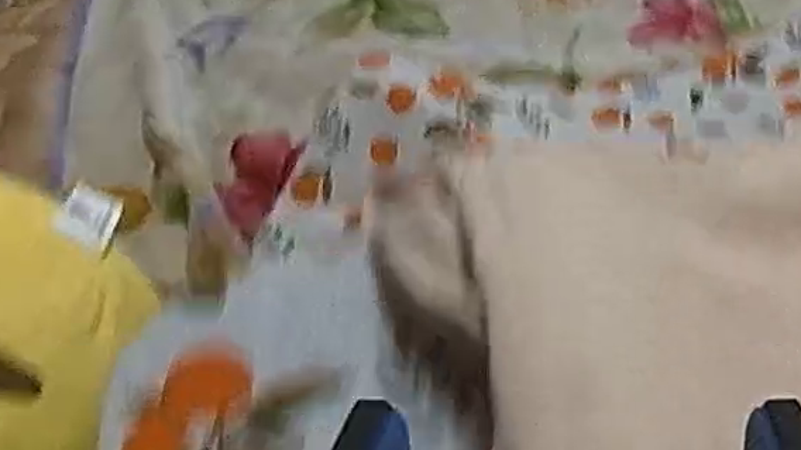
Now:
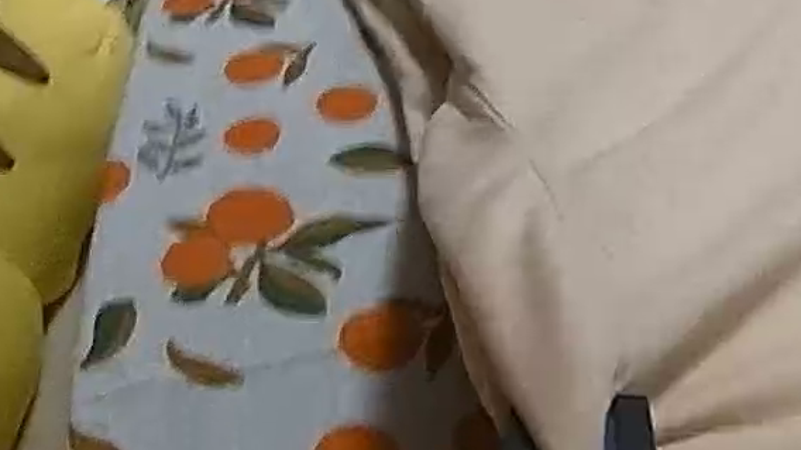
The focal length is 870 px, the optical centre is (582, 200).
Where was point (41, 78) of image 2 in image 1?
[32, 387]
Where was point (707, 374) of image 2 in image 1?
out of view
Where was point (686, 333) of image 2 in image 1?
out of view
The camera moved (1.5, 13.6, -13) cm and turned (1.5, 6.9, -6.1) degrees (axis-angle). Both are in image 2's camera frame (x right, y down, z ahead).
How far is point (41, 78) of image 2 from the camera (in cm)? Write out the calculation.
Match in image 1: (32, 387)
Lens distortion: too large to triangulate
Depth by eye: about 43.1 cm
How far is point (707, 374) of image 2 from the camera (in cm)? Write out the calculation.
Match in image 1: out of view, so can't triangulate
Depth by eye: about 15.6 cm
